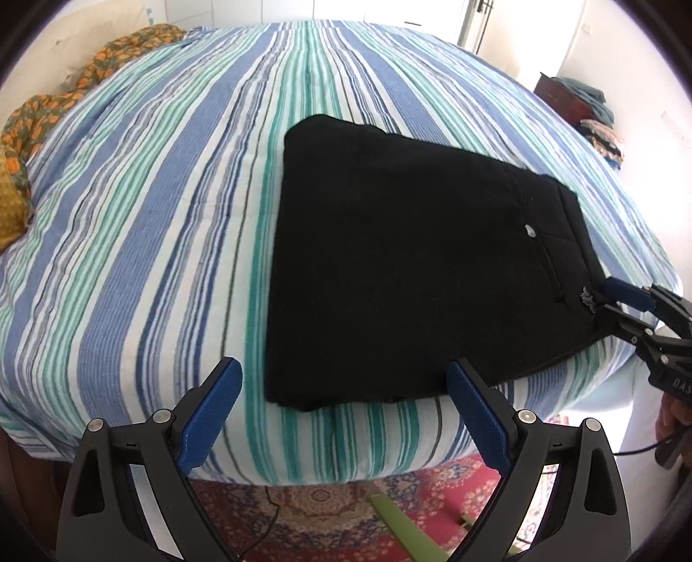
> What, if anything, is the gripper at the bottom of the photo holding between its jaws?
Nothing
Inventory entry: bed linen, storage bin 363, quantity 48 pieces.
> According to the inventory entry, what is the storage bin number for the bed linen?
The storage bin number for the bed linen is 363.
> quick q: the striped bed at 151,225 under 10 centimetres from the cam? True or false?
false
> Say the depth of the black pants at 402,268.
14.0 centimetres
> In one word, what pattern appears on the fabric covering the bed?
Stripes
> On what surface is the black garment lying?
On a bed
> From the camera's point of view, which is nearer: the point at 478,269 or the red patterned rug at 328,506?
the point at 478,269
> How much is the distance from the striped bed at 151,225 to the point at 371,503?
65.9 centimetres
